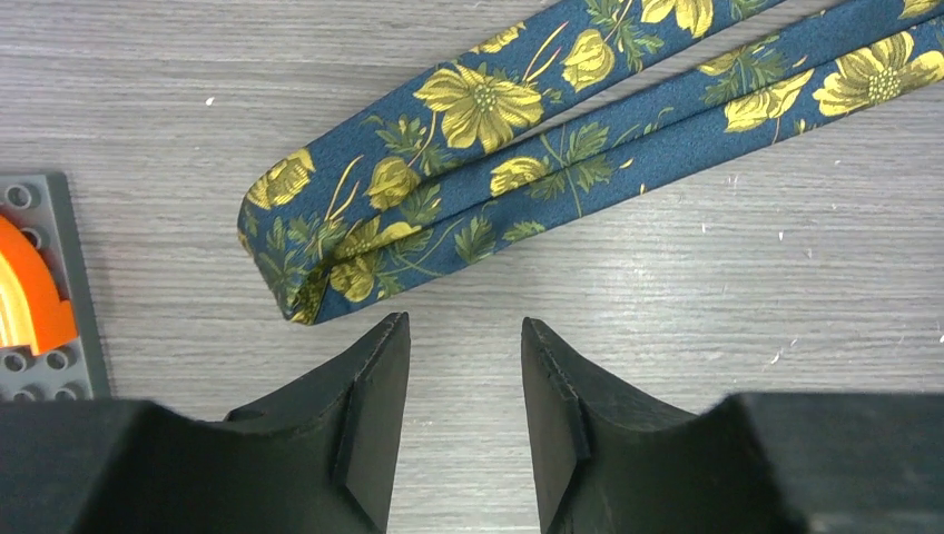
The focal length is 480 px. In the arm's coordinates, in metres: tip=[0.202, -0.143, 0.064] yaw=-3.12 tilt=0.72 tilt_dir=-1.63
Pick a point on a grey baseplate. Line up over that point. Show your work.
Grey baseplate: at (60, 375)
Going straight down, the gripper lands at: (456, 292)
Error right in the image: about -0.160 m
Error up in the image: about -0.032 m
Image right, in the arm's axes = (cos(yaw), sin(yaw)) = (cos(-3.12), sin(-3.12)) = (-1.000, -0.022)
Image up, in the arm's axes = (-sin(yaw), cos(yaw)) = (0.022, -1.000)
Move = error right * image right + error up * image up = -0.160 * (-1.000, -0.022) + (-0.032) * (0.022, -1.000) = (0.159, 0.036) m
New position = tip + move = (0.202, -0.143) + (0.159, 0.036) = (0.361, -0.107) m
Length of the move = sqrt(0.159^2 + 0.036^2) = 0.163 m
Lined up before the move (within 0.02 m)? 0.163 >= 0.02, so no
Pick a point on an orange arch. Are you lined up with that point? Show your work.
Orange arch: at (37, 319)
Going straight down, the gripper lands at: (456, 292)
Error right in the image: about -0.151 m
Error up in the image: about -0.004 m
Image right, in the arm's axes = (cos(yaw), sin(yaw)) = (cos(-3.12), sin(-3.12)) = (-1.000, -0.022)
Image up, in the arm's axes = (-sin(yaw), cos(yaw)) = (0.022, -1.000)
Move = error right * image right + error up * image up = -0.151 * (-1.000, -0.022) + (-0.004) * (0.022, -1.000) = (0.151, 0.007) m
New position = tip + move = (0.202, -0.143) + (0.151, 0.007) = (0.353, -0.136) m
Length of the move = sqrt(0.151^2 + 0.007^2) = 0.151 m
Lined up (within 0.02 m)? 0.151 >= 0.02, so no
